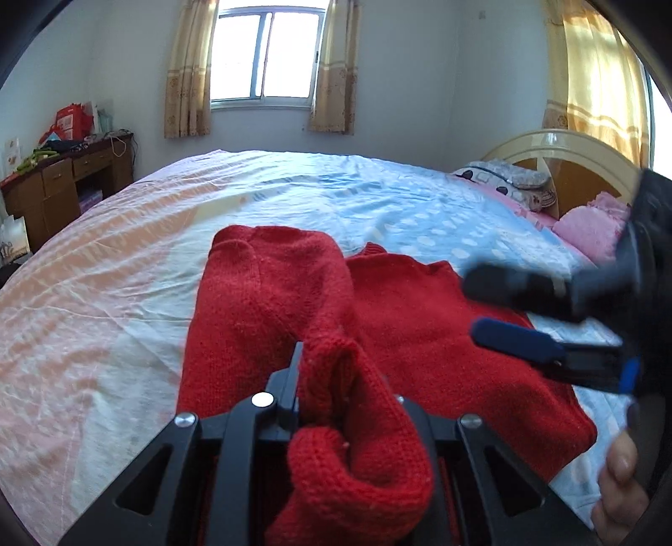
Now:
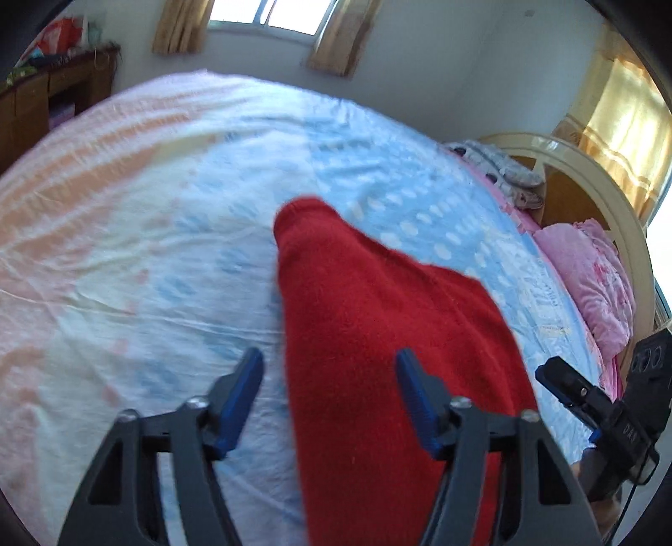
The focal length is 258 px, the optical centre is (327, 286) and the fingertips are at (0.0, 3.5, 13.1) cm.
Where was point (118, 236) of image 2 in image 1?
[176, 271]
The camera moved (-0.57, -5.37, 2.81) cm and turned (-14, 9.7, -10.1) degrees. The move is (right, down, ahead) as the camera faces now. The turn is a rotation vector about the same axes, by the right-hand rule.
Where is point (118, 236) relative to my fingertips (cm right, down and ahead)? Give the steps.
Same point in image 1: (176, 271)
Lens distortion: too large to triangulate
Depth by eye ≈ 15.6 cm
Right of the camera ≈ -17.1 cm
Down from the camera ≈ -4.1 cm
From the fingertips = (right, down, depth) - fingertips = (-17.1, -4.1, 15.6) - (0.0, 3.5, 13.1) = (-17.1, -7.6, 2.5) cm
If I closed now, would that point be between the fingertips? no
